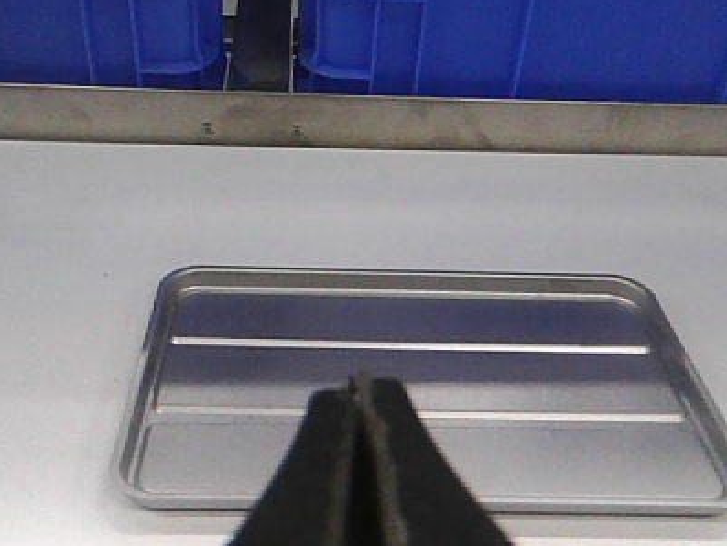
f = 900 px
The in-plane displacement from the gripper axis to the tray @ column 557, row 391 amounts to 0.088 m right and 0.139 m down.
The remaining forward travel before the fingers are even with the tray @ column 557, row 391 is 0.238 m.
